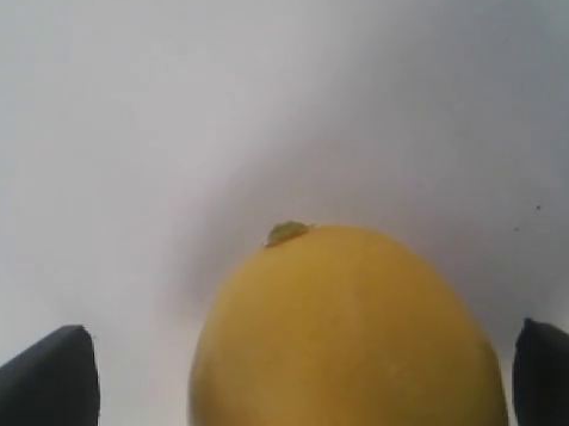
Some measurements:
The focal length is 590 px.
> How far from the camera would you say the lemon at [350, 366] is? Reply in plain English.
The lemon at [350, 366] lies at roughly 8.7 cm from the camera.
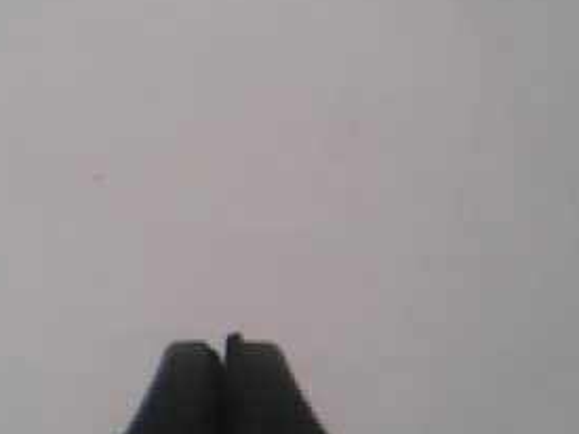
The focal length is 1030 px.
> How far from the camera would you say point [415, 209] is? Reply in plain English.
Point [415, 209] lies at roughly 30.6 cm from the camera.
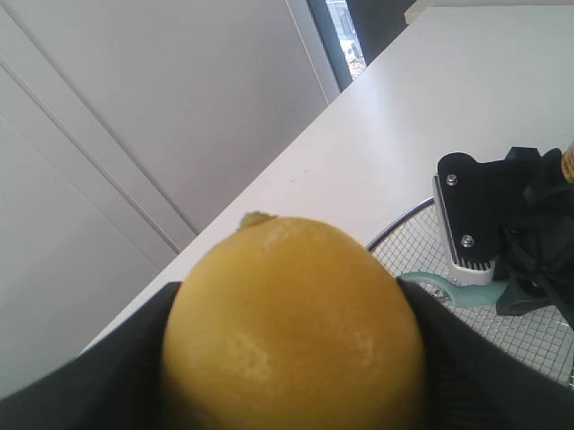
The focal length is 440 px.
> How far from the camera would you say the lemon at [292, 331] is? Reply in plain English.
The lemon at [292, 331] lies at roughly 7.9 cm from the camera.
